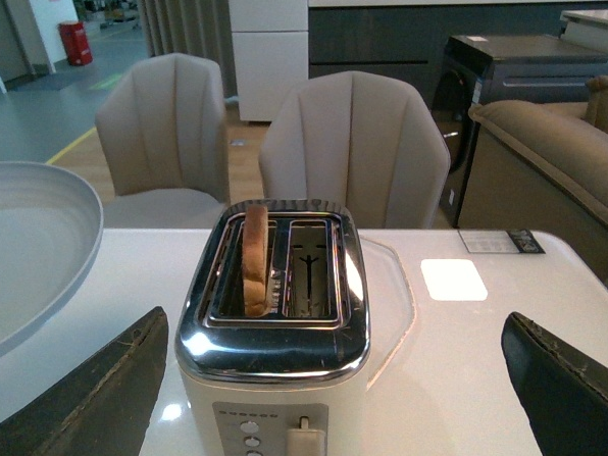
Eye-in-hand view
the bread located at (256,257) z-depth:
328 millimeters.
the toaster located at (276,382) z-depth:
268 millimeters.
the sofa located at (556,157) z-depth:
1259 millimeters.
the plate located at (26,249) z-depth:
293 millimeters.
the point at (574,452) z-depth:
77 millimeters.
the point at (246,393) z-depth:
272 millimeters.
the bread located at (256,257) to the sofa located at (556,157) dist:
1266 millimeters.
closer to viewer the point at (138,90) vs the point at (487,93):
The point at (138,90).
